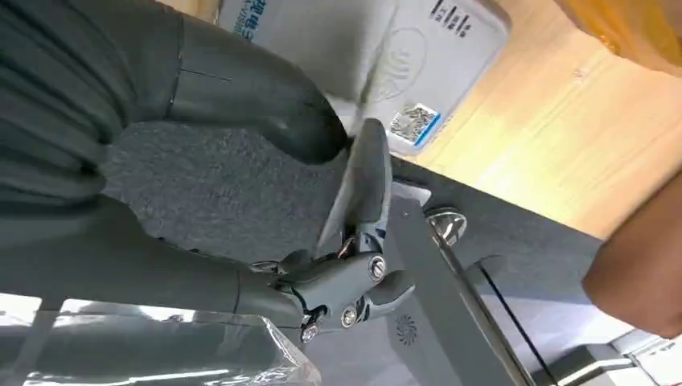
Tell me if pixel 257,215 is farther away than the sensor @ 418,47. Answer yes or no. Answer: yes
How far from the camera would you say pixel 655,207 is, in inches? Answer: Somewhere near 14.0 inches.
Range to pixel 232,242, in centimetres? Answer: Looks like 132.1 centimetres.
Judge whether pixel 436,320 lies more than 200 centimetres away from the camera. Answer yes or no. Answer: no
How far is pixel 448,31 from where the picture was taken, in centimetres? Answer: 15.1 centimetres from the camera.
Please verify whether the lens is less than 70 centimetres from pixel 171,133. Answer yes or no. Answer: no
